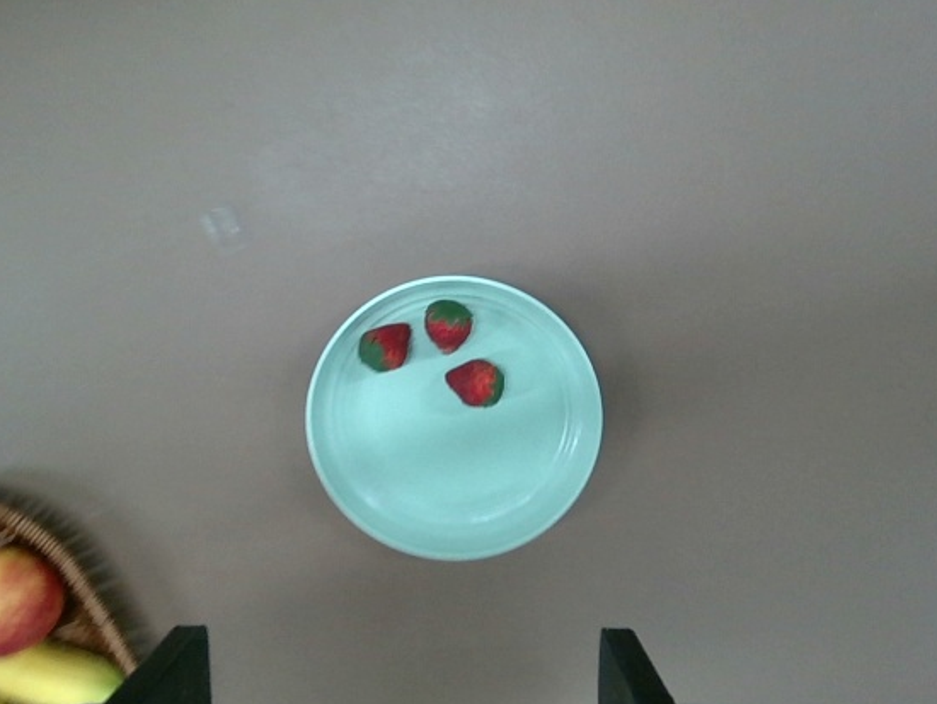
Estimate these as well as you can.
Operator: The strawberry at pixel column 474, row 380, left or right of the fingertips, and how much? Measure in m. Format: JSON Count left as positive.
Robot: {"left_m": -0.027}
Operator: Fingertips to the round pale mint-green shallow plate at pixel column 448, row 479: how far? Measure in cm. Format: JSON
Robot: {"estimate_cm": 30.9}
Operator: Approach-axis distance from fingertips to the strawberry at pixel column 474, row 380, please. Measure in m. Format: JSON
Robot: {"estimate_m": 0.270}
